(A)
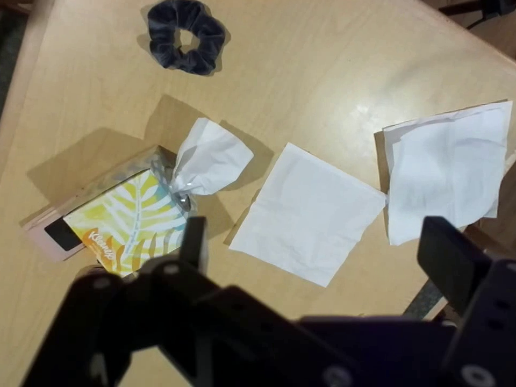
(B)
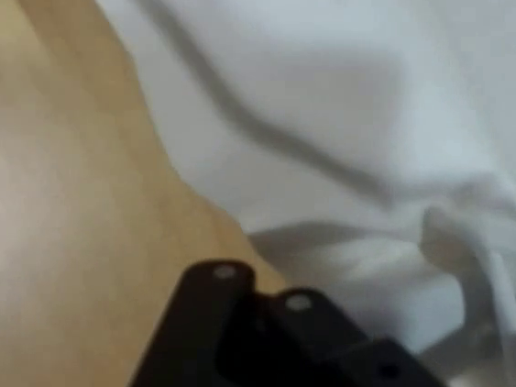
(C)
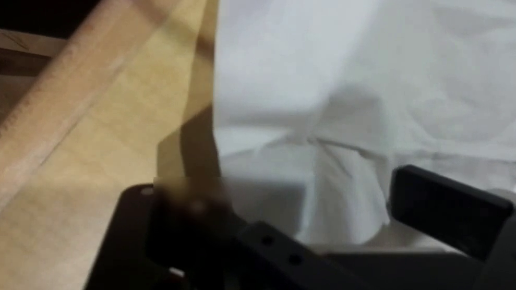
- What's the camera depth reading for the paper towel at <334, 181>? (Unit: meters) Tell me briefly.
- Estimated at 0.146 m.
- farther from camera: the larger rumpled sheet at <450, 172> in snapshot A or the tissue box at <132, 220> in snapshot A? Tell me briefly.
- the larger rumpled sheet
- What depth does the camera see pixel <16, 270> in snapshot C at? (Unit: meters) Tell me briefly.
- 0.150 m.
